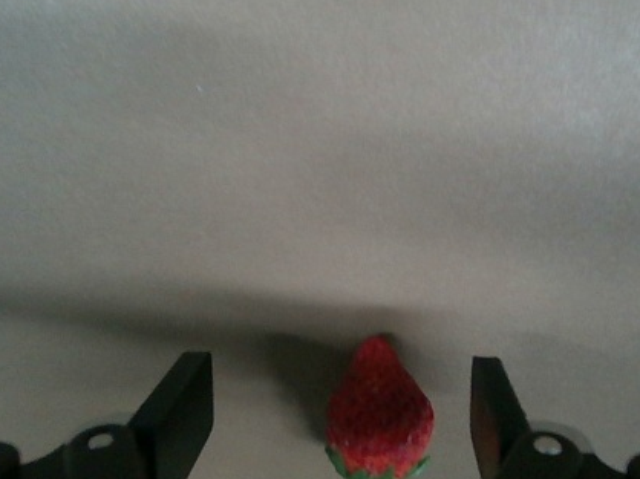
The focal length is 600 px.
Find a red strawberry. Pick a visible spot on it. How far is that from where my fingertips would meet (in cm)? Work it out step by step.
Where the fingertips would meet: at (341, 402), depth ≈ 16.4 cm
Red strawberry: at (378, 412), depth ≈ 15.7 cm
Ahead = object depth - fingertip depth = 15.7 - 16.4 = -0.7 cm
Right of the fingertips ≈ 1.0 cm
Down from the fingertips ≈ 0.0 cm
Distance = sqrt(ahead^2 + right^2 + down^2) = sqrt((-0.7)^2 + 1.0^2 + 0.0^2) = 1.2 cm
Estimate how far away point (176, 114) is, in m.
0.161
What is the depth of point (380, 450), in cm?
15.4
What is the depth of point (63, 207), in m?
0.163
